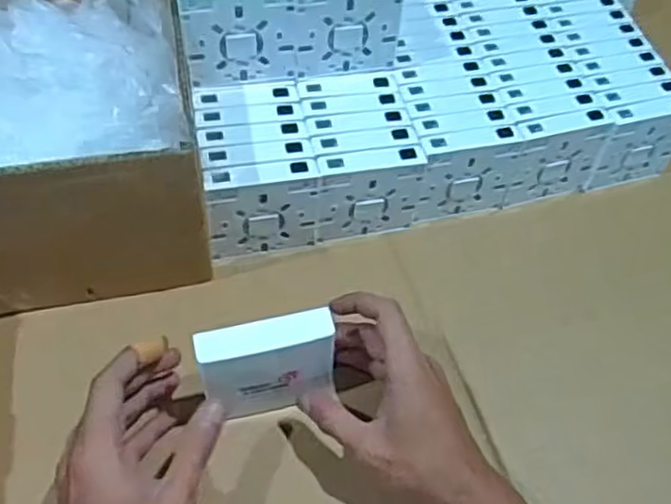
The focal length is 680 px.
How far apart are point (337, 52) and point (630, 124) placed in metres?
0.26

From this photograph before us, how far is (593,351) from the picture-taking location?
1.997 ft

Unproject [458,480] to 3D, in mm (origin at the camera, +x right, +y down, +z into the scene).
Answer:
(72, 133, 399)

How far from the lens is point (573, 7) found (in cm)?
65.8

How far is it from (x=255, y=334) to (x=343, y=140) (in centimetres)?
18.4

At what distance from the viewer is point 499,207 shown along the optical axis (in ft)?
2.01

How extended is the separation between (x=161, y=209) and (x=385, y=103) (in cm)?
20.8

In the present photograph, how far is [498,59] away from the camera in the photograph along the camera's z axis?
0.61 meters

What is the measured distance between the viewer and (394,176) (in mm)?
535

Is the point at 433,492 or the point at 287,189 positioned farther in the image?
the point at 287,189

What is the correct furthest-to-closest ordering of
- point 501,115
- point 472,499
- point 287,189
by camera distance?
point 501,115
point 287,189
point 472,499

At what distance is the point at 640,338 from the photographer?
0.59m

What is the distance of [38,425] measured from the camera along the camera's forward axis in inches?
18.68

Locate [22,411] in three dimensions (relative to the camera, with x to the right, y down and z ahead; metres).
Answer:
(-0.215, 0.109, 0.479)

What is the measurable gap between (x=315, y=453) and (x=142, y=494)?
0.13 metres

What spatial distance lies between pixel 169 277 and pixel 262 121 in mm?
141

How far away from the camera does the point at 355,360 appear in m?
0.49

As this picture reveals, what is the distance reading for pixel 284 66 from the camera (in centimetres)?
55.9

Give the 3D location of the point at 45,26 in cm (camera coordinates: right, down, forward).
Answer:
(-25.0, -19.5, 59.3)

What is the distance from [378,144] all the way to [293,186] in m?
0.08

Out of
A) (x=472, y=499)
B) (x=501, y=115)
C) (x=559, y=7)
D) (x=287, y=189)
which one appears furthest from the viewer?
(x=559, y=7)

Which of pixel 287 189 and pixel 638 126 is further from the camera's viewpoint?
pixel 638 126
